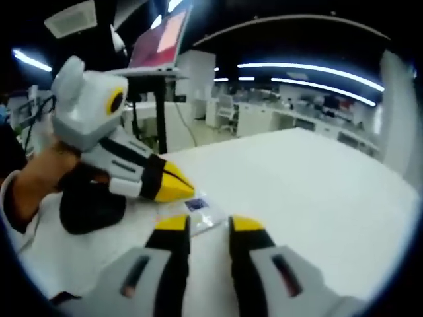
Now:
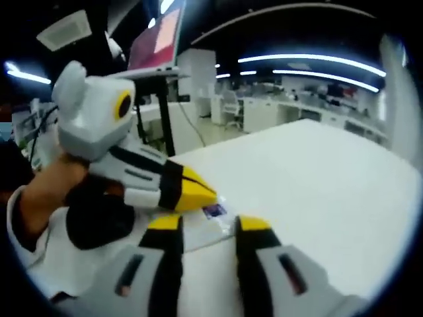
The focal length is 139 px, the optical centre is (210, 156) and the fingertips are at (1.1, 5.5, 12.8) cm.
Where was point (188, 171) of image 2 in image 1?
[170, 166]
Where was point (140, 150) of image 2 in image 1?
[128, 143]
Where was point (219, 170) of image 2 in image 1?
[209, 168]
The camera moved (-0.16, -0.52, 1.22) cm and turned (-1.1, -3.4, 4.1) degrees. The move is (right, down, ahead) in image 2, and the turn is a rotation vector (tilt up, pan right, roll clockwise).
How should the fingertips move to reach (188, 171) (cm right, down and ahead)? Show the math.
In image 1: (170, 166)
Lens distortion: small
With the camera's turn undone = (170, 166) rotated by (1.1, 3.4, -4.1) degrees = (180, 166)
Parallax in x = 180 - 188 = -8 px, too small to triangulate
Depth by eye ≈ 16.2 cm
Right of the camera = (x - centre x) * depth / focal length = (188 - 210) * 16.2 / 139 = -2.6 cm
Down from the camera = (y - centre y) * depth / focal length = (171 - 156) * 16.2 / 139 = 1.7 cm
Offset = (right, down, depth) - fingertips = (-2.6, 1.7, 16.2) - (1.1, 5.5, 12.8) = (-3.7, -3.8, 3.4) cm
Between the fingers? no
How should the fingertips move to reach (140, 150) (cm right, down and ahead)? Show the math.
In image 1: (128, 143)
Lens distortion: too large to triangulate
Depth by eye ≈ 14.4 cm
Right of the camera ≈ -8.0 cm
Down from the camera ≈ -0.7 cm
Offset = (right, down, depth) - fingertips = (-8.0, -0.7, 14.4) - (1.1, 5.5, 12.8) = (-9.1, -6.2, 1.6) cm
Between the fingers? no
